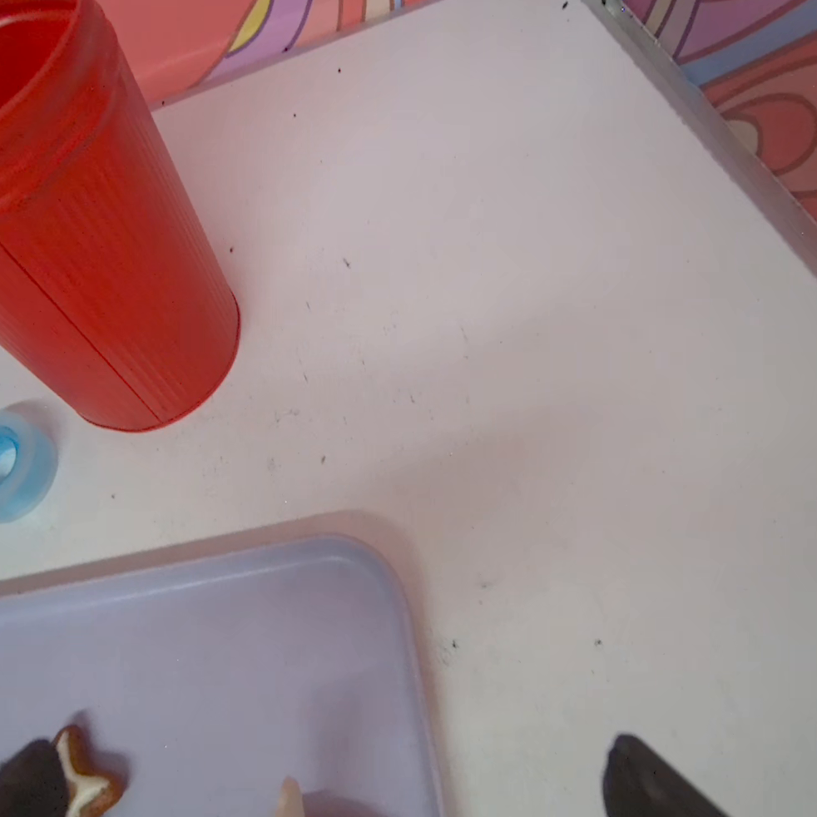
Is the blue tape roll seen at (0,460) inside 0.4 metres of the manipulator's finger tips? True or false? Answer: true
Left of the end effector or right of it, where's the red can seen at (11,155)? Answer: left
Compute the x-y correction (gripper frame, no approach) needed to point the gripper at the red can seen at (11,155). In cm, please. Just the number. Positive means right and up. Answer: (-10.2, 8.7)
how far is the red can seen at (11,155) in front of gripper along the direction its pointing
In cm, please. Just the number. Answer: 12.7
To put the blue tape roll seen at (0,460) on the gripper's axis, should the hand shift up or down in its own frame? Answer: down
